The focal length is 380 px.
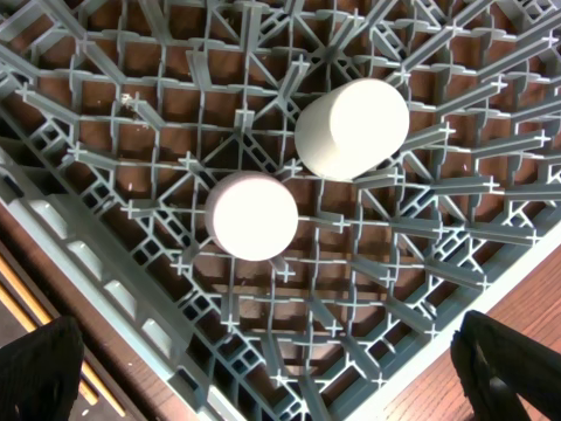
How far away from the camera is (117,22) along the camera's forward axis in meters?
0.335

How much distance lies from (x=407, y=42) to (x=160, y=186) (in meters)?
0.264

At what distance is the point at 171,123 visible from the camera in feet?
1.093

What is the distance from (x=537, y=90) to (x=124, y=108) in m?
0.397

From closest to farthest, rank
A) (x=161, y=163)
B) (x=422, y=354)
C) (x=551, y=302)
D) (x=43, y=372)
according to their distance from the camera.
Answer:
(x=43, y=372) < (x=161, y=163) < (x=422, y=354) < (x=551, y=302)

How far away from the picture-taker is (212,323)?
0.351 m

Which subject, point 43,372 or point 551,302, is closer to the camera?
point 43,372

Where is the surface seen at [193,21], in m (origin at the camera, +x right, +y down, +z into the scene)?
(-0.080, -0.173, 0.341)

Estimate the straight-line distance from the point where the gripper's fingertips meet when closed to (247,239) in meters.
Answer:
0.158

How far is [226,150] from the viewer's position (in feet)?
1.125

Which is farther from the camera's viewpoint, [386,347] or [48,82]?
[386,347]

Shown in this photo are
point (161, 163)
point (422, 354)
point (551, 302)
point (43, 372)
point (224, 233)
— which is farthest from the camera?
point (551, 302)

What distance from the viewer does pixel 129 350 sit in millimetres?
347

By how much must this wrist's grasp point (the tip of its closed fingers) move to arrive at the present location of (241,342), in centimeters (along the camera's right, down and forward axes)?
(-3.2, 8.9, 25.9)

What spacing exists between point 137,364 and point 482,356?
13.24 inches

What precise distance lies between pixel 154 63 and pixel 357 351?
322 mm

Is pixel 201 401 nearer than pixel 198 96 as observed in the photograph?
Yes

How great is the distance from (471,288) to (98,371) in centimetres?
35.3

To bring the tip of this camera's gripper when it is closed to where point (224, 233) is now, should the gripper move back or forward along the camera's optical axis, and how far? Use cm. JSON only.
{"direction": "forward", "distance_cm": 15.5}

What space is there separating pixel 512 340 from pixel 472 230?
31.1 cm

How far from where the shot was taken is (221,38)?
1.121ft

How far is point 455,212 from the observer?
366 mm

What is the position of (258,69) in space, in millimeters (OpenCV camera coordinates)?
(-20, -128, 344)

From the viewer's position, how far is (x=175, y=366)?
10.51 inches

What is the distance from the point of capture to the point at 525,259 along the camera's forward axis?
361 millimetres

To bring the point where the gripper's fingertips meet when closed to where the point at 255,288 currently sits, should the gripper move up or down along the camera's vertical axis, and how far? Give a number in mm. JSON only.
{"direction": "down", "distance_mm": 38}

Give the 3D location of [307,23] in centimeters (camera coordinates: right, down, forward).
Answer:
(2.5, -17.1, 34.8)
